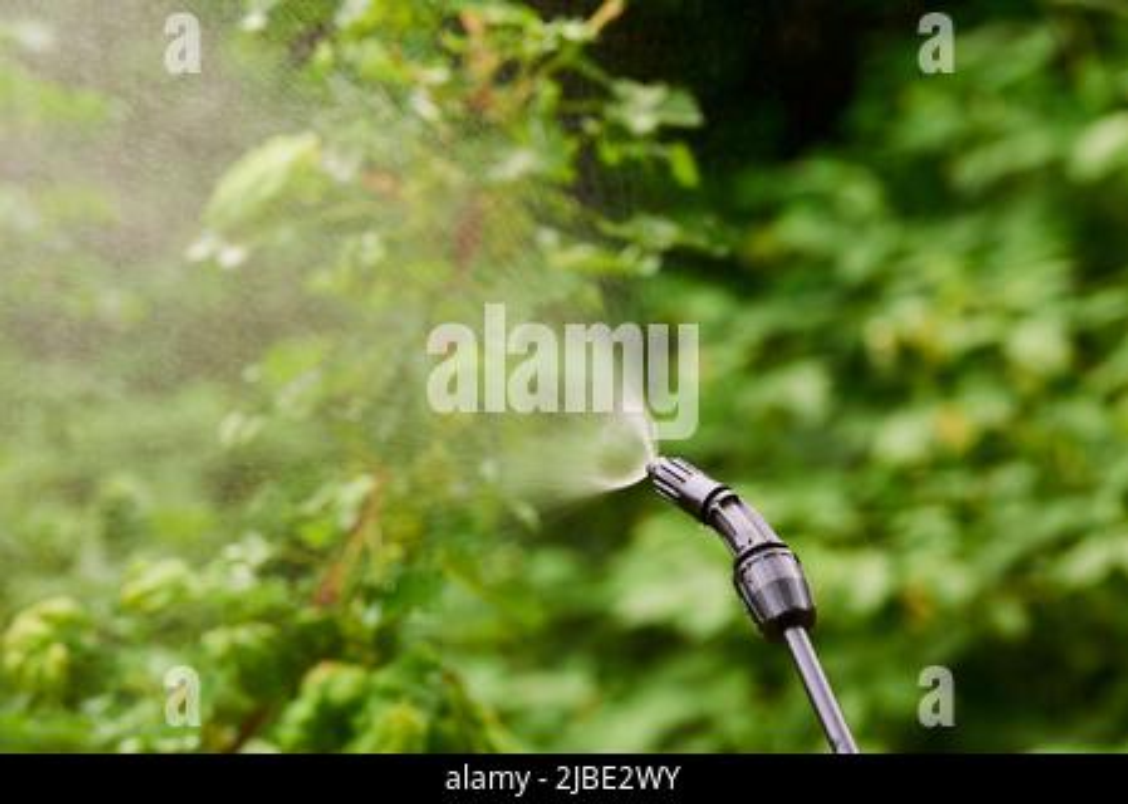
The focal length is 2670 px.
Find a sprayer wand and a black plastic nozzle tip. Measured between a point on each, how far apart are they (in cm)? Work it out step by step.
Sprayer wand: pixel (759, 579), depth ~ 106.8 cm
Black plastic nozzle tip: pixel (684, 483), depth ~ 112.1 cm
Difference in the image plane ~ 4.6 cm
Depth difference = 112.1 - 106.8 = 5.3 cm
Total distance = sqrt(difference in the image plane**2 + depth difference**2) = sqrt(4.6**2 + 5.3**2) = 7.0 cm
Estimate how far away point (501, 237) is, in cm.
143.7
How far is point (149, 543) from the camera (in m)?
1.485
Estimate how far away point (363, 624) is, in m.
1.390
